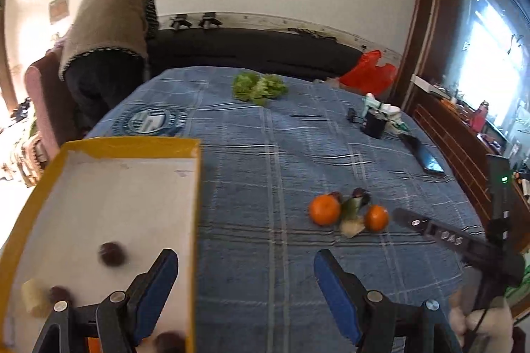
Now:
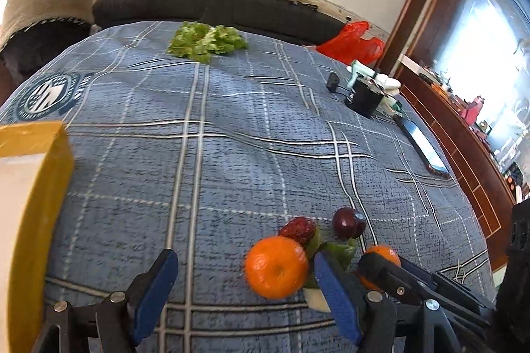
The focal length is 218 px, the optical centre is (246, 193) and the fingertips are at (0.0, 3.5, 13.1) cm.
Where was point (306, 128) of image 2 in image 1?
[334, 148]
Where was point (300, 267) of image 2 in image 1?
[336, 206]
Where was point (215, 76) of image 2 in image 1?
[275, 117]
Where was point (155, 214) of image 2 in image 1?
[260, 191]
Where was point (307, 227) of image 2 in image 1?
[339, 194]
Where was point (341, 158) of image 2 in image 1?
[356, 164]
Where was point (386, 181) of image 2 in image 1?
[385, 176]
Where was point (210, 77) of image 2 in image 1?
[272, 117]
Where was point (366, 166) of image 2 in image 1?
[373, 168]
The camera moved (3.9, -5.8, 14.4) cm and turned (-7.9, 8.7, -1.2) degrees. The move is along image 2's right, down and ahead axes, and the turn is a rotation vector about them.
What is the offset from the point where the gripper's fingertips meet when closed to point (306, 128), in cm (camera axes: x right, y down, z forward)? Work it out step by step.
Match in image 1: (334, 148)
Lens distortion: small
With the camera's turn undone = (334, 148) rotated by (7.9, -8.7, 1.2) degrees = (301, 120)
Disparity in y = 120 - 128 = -8 px, too small to triangulate
Depth by eye: about 22.0 cm
Right of the camera: about 6.4 cm
Down from the camera: about -7.0 cm
From the fingertips = (right, down, depth) - fingertips = (6.4, -7.0, 22.0) - (0.0, 3.5, 13.1) = (6.4, -10.5, 8.9) cm
Would the fingertips close on that exact spot? no
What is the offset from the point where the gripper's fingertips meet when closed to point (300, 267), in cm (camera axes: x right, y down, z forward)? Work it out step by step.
Match in image 1: (336, 206)
Lens distortion: small
With the camera's turn undone = (336, 206) rotated by (7.9, -8.7, 1.2) degrees = (299, 177)
Disparity in y = 177 - 267 = -90 px
Pixels from centre = 177 - 193 = -16 px
Depth = (focal length * move down - pixels from centre * move ahead) / disparity = (218 * (-5.8) - (-16) * 14.4) / (-90) = (-1264.4 - (-230.4)) / (-90) = -1034 / (-90) = 11.5 cm
Right of the camera: about 3.0 cm
Down from the camera: about 4.1 cm
From the fingertips = (right, down, depth) - fingertips = (3.0, 4.1, 11.5) - (0.0, 3.5, 13.1) = (3.0, 0.6, -1.6) cm
Would the fingertips close on that exact spot? maybe
